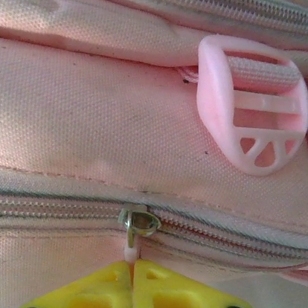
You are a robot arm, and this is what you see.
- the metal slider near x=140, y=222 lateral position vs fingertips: right: 3 millimetres
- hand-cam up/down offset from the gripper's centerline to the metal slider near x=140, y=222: up: 16 millimetres
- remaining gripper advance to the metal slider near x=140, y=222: 7 millimetres
